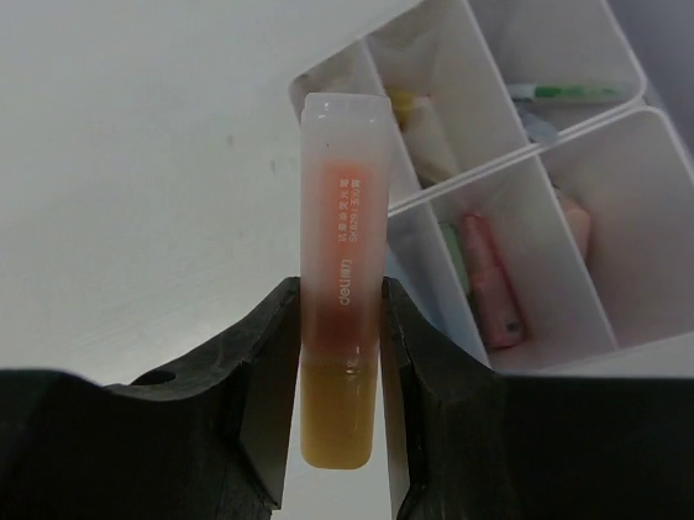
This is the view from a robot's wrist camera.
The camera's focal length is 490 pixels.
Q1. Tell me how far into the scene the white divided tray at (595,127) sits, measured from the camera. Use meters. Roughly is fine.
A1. 0.21 m, roughly.

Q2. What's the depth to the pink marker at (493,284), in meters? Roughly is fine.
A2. Somewhere near 0.30 m.

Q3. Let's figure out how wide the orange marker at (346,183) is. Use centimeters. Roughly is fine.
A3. My estimate is 2 cm.

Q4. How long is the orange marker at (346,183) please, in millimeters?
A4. 110 mm end to end.

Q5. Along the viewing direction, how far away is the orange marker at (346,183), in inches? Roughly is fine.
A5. Maybe 5 in.

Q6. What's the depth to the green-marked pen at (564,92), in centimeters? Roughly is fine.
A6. I'd say 23 cm.

